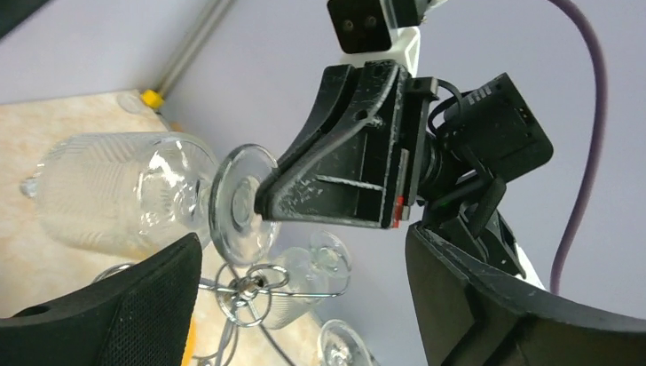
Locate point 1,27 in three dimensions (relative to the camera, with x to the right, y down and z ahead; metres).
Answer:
(-0.128, -0.062, 0.148)

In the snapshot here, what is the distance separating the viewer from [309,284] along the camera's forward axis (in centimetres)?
37.8

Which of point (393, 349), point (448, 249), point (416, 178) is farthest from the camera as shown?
point (393, 349)

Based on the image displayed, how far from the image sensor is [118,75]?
2.408 ft

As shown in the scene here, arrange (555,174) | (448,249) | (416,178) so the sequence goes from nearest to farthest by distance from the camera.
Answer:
(448,249), (416,178), (555,174)

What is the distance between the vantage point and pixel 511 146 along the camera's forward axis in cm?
28.0

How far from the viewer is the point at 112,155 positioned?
0.588ft

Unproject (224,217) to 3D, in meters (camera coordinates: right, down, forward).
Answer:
(-0.041, 0.014, 0.156)

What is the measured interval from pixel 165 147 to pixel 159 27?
637mm

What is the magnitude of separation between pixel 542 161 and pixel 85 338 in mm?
297

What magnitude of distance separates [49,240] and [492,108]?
583 mm

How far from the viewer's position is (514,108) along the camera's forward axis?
0.885 feet

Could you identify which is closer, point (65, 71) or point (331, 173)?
point (331, 173)

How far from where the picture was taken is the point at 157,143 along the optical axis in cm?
17.5

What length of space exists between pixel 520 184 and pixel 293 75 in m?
0.451

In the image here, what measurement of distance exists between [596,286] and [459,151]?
1.751 feet

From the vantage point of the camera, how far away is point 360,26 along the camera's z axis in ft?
0.848

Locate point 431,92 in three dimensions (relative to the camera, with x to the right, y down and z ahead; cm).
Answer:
(6.5, -5.4, 23.3)

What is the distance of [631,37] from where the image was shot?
0.538 meters

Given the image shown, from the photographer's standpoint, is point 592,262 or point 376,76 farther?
point 592,262

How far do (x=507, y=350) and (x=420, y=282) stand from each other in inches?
2.15

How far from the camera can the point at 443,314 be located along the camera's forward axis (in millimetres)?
110

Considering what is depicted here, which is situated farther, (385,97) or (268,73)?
(268,73)
